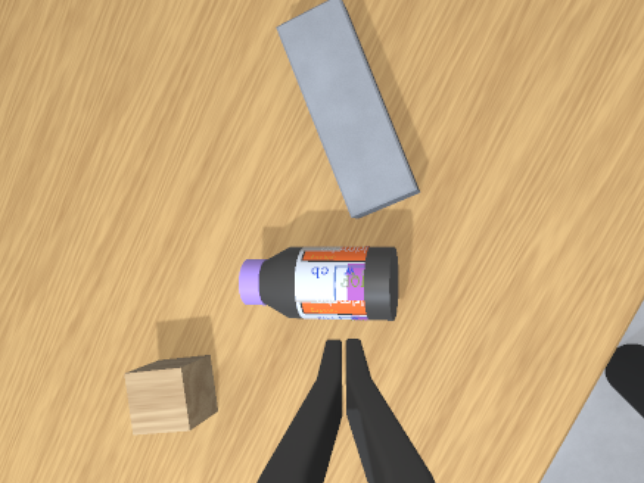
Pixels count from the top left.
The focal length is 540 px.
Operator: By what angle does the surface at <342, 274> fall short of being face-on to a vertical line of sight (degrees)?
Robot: 17 deg.
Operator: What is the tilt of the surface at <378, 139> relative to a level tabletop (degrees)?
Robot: 0 deg.
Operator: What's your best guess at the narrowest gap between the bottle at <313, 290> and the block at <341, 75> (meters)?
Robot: 0.018 m.
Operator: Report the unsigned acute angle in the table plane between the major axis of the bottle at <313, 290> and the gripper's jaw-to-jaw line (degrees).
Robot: 1 deg.
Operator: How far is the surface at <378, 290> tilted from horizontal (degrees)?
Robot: 7 deg.
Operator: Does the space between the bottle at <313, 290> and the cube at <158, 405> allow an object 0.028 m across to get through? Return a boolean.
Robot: True
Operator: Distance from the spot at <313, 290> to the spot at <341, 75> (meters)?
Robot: 0.134 m.
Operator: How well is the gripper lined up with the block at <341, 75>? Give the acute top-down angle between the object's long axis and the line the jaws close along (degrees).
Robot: 69 deg.
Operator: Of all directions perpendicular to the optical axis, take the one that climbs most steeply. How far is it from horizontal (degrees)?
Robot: 15 deg.
